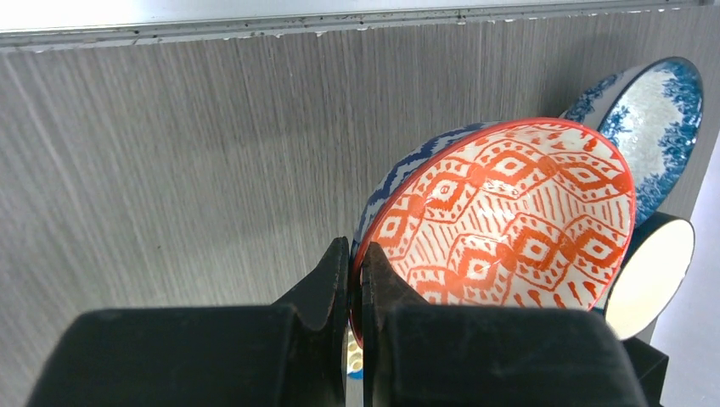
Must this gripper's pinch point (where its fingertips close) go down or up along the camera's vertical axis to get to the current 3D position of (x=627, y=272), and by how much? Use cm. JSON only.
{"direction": "down", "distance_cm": 3.2}

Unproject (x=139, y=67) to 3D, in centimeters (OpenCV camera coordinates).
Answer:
(-9.3, -5.8, 15.3)

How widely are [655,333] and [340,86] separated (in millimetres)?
589

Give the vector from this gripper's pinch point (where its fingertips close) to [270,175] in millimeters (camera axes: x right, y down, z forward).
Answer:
(-44, -34, 43)

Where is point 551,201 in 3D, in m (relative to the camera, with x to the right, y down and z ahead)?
(0.084, -0.002, 0.160)

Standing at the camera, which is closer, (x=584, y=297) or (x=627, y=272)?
(x=584, y=297)

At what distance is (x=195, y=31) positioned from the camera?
15.8 centimetres

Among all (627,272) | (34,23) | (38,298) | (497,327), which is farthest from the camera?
(627,272)

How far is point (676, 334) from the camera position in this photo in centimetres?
49.4

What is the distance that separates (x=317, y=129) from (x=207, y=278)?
10.0 centimetres

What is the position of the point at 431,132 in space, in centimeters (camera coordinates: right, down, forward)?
(4.5, -4.6, 22.8)

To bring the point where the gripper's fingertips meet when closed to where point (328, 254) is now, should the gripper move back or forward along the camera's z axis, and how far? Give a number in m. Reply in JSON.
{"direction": "back", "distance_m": 0.026}

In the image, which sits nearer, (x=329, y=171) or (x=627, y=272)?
(x=329, y=171)

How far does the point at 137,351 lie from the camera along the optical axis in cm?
3.1

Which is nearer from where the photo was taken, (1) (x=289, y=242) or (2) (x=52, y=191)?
(2) (x=52, y=191)

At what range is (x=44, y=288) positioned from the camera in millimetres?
165

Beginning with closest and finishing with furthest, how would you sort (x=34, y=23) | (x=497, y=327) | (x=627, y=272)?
(x=497, y=327) < (x=34, y=23) < (x=627, y=272)

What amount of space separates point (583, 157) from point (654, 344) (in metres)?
0.556

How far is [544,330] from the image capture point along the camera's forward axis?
0.033 meters

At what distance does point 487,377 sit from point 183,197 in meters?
0.177

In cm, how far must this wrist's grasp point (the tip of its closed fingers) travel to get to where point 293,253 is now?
7.5

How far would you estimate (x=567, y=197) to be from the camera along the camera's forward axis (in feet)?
0.508

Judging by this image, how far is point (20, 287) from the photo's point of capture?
6.33 inches

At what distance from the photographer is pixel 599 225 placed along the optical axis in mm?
151

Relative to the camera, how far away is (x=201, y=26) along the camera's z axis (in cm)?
15.9

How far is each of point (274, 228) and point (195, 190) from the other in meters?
0.046

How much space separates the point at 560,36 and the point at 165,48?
24.3 centimetres
